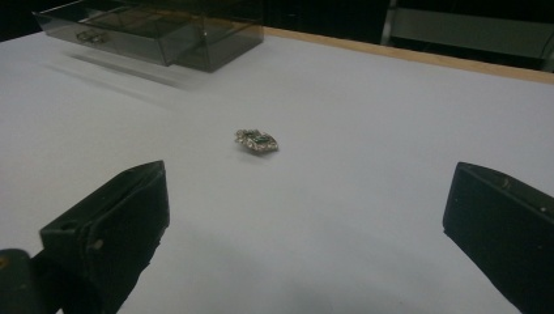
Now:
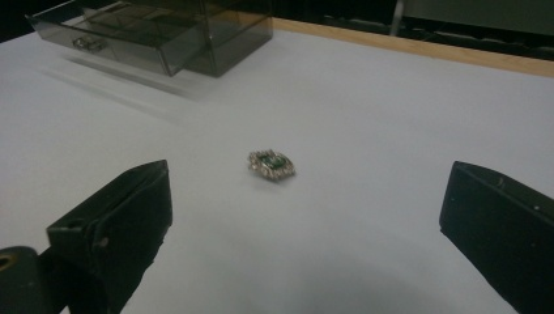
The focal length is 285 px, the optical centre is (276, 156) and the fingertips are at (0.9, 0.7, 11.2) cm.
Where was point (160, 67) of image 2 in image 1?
[157, 56]
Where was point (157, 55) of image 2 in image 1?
[155, 45]
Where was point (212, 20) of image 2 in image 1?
[207, 19]
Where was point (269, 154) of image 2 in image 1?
[255, 132]
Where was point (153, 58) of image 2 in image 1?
[151, 49]
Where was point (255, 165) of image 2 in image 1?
[241, 139]
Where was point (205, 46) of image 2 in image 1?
[200, 42]
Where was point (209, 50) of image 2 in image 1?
[204, 46]
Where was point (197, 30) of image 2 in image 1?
[193, 28]
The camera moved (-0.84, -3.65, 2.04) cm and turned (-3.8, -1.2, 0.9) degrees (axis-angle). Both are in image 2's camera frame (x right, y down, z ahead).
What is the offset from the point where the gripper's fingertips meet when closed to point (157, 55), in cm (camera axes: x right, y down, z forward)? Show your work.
Same point in image 1: (155, 45)
Lens distortion: small
With the camera's turn undone = (155, 45) rotated by (3.8, 1.2, -0.9) degrees = (157, 26)
Parallax in y = 26 - 55 = -29 px
Pixels from centre = 26 - 156 = -130 px
Depth = (focal length × move down - pixels from centre × move ahead) / parallax = (285 × (-3.65) - (-130) × 2.04) / (-29) = (-1040.25 - (-265.2)) / (-29) = -775.05 / (-29) = 26.7 cm
Right of the camera = (x - centre x) × depth / focal length = (157 - 276) × 26.7 / 285 = -11.1 cm
Down from the camera = (y - centre y) × depth / focal length = (55 - 156) × 26.7 / 285 = -9.5 cm
Offset = (right, down, depth) - fingertips = (-11.1, -9.5, 26.7) - (0.9, 0.7, 11.2) = (-12.0, -10.2, 15.5) cm
Between the fingers? no
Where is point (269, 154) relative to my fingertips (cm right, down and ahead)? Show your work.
Same point in image 1: (255, 132)
Lens distortion: small
With the camera's turn undone = (255, 132) rotated by (3.8, 1.2, -0.9) degrees = (260, 113)
Parallax in y = 113 - 154 = -41 px
Pixels from centre = 113 - 156 = -43 px
Depth = (focal length × move down - pixels from centre × move ahead) / parallax = (285 × (-3.65) - (-43) × 2.04) / (-41) = (-1040.25 - (-87.72)) / (-41) = -952.53 / (-41) = 23.2 cm
Right of the camera = (x - centre x) × depth / focal length = (269 - 276) × 23.2 / 285 = -0.6 cm
Down from the camera = (y - centre y) × depth / focal length = (154 - 156) × 23.2 / 285 = -0.2 cm
Offset = (right, down, depth) - fingertips = (-0.6, -0.2, 23.2) - (0.9, 0.7, 11.2) = (-1.5, -0.9, 12.0) cm
Between the fingers? no
